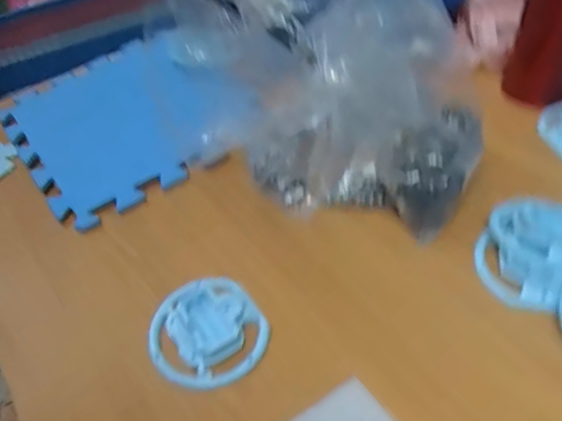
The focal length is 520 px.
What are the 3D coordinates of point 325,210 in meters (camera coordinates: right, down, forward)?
(0.047, 0.000, 0.554)

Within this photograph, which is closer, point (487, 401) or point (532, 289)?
point (532, 289)

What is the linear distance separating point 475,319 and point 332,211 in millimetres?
174

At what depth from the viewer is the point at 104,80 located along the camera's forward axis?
2.789ft

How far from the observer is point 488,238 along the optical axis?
498 mm

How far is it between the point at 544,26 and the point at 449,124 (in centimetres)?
18.4

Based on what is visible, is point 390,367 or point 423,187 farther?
point 390,367

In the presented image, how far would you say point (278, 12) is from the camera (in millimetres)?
771

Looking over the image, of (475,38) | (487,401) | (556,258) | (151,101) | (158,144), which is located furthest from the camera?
(158,144)

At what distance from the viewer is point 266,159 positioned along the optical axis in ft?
1.942

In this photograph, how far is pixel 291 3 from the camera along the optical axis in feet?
2.599

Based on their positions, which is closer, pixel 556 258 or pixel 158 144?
pixel 556 258

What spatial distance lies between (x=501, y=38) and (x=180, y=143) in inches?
25.87

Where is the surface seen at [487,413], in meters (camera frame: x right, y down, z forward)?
(0.197, 0.194, 0.507)

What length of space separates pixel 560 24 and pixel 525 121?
13.5 cm

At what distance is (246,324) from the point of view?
45.4cm

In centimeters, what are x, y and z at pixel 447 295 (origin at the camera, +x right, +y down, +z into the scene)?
(16.3, 8.4, 52.0)

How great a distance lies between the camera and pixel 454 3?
730 millimetres

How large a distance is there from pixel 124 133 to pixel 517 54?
2.320 ft

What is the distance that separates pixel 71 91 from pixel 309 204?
0.518 meters

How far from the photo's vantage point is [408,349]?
53.6cm

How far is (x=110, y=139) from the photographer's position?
1.028 meters

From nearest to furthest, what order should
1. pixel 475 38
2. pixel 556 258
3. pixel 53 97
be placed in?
pixel 556 258, pixel 475 38, pixel 53 97
